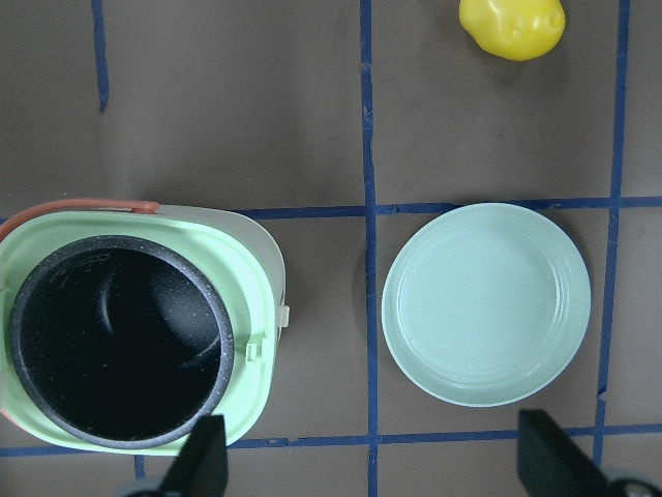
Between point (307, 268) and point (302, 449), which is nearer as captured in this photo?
point (307, 268)

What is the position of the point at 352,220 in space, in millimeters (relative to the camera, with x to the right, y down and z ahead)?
(14, -24, 462)

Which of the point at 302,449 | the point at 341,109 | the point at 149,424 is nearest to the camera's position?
the point at 149,424

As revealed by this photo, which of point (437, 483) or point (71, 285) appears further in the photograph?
point (437, 483)

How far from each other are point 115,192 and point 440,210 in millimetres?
312

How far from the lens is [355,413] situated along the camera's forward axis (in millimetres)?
493

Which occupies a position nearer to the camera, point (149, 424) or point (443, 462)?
point (149, 424)

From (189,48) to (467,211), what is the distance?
0.296 m

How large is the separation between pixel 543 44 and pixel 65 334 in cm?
44.1

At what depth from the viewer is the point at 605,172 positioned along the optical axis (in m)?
0.458

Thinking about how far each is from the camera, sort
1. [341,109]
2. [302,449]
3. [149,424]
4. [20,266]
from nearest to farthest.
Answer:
[20,266] → [149,424] → [341,109] → [302,449]

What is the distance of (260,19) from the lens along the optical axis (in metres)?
0.434

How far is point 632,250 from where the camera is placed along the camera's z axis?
470 millimetres

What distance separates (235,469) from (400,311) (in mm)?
245

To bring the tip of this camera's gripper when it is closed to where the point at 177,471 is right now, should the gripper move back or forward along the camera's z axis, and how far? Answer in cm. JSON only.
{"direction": "back", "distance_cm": 4.6}

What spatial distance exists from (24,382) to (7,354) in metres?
0.021

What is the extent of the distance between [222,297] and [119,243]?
0.068 m

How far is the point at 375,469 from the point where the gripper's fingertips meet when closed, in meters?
0.388

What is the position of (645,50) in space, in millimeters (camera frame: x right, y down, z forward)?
(286, -181, 440)

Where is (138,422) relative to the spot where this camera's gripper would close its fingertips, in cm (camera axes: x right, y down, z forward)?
(-14.3, 5.8, 15.8)

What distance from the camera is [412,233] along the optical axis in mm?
465

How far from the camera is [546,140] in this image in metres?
0.453

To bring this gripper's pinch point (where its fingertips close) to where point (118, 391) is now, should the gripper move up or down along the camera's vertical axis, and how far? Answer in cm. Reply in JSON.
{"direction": "down", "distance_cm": 4.7}

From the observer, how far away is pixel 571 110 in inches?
17.65

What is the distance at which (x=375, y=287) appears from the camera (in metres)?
0.473

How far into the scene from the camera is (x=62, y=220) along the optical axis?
0.965 ft

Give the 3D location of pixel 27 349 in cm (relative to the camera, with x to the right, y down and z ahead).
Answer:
(-19.1, 6.4, 29.3)
